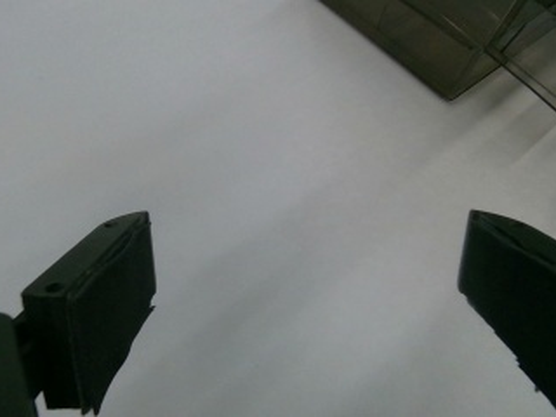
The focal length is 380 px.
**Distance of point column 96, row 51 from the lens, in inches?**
~9 inches

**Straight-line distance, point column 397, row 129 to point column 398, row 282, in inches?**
~3 inches

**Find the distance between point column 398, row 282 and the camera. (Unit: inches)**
~7 inches

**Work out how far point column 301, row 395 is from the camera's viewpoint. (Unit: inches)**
~6 inches

